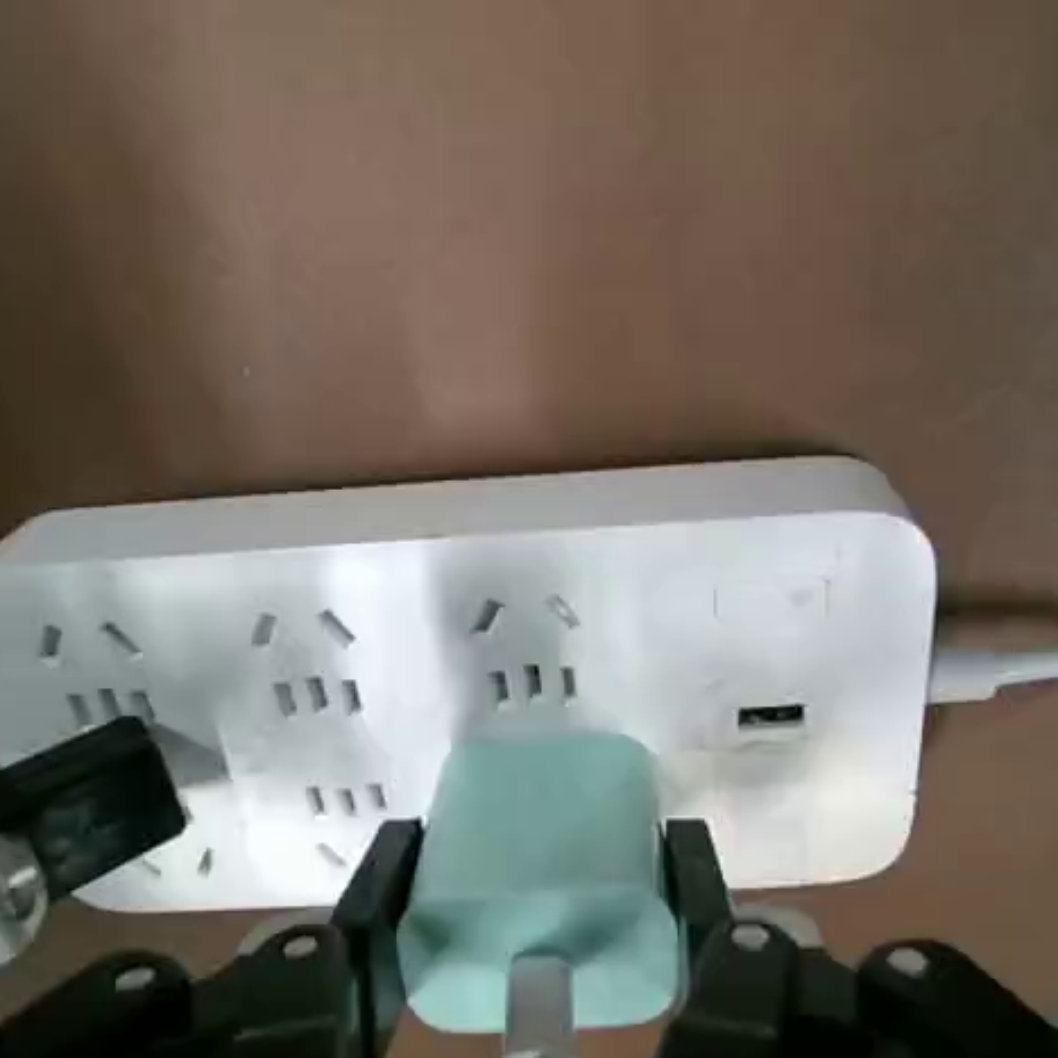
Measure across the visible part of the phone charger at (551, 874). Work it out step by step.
Actual size ≈ 3.7 cm
Endpoints: (415, 874), (662, 874)
Size in the image = 662 - 415 = 247 px
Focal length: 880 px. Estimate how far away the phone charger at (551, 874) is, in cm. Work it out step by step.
Depth = focal length × actual size / size in the image = 880 × 3.7 / 247 = 13.2 cm
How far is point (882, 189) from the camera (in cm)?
15.2
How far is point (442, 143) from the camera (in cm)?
14.8
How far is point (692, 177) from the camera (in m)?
0.151
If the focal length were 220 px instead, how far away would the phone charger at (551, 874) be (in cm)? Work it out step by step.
Depth = focal length × actual size / size in the image = 220 × 3.7 / 247 = 3.3 cm
